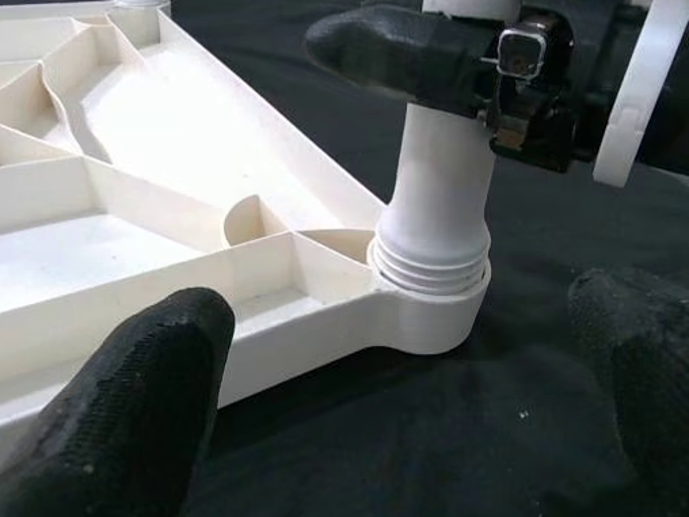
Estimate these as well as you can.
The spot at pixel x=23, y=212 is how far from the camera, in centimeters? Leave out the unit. 29.4
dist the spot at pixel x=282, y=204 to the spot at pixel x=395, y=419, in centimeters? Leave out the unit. 14.1
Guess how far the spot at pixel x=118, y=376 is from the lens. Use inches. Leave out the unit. 2.8
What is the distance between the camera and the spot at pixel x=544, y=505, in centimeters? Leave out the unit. 20.2
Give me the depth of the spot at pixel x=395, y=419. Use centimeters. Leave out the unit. 23.0
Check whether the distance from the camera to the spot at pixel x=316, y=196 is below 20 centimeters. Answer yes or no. no
